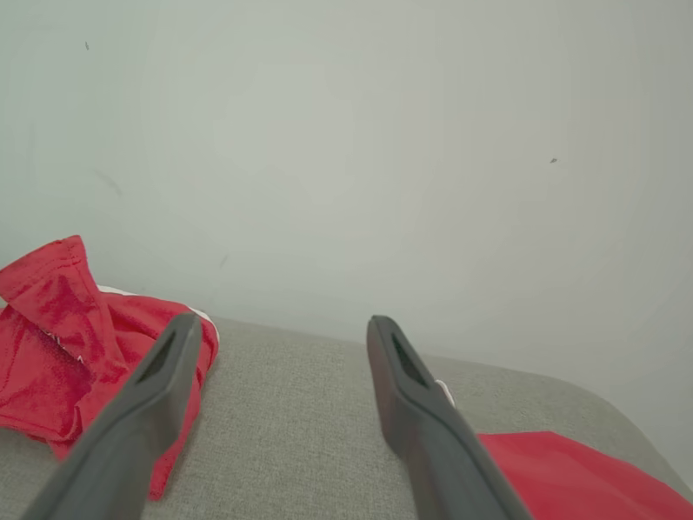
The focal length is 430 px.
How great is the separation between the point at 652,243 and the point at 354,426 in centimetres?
49.7

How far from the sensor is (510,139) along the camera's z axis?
1.810ft

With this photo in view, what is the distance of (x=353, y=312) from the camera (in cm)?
62.0

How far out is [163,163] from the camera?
546mm

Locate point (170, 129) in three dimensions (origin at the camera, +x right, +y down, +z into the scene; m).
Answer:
(-0.224, -0.167, 0.533)

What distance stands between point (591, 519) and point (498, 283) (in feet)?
1.273

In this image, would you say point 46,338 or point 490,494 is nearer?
point 490,494

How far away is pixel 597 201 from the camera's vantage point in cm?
58.0

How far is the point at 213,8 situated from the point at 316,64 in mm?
131

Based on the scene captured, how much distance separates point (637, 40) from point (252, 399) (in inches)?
22.10

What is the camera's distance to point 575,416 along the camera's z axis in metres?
0.399

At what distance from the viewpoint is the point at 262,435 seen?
0.296 m

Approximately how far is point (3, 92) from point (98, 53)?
0.482ft

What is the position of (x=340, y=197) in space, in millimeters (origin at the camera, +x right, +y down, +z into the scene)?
(-11, -81, 567)

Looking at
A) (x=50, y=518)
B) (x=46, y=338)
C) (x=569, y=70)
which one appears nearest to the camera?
(x=50, y=518)

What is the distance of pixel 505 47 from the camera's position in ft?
1.702

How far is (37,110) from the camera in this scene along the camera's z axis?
52.1cm

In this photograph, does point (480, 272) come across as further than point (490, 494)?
Yes

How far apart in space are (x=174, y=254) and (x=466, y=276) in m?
0.407

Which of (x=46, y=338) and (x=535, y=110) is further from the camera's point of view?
(x=535, y=110)

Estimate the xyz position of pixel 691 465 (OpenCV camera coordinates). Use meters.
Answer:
(0.568, 0.339, 0.732)

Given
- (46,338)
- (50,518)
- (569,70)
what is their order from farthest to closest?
(569,70), (46,338), (50,518)

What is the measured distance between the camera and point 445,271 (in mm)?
604
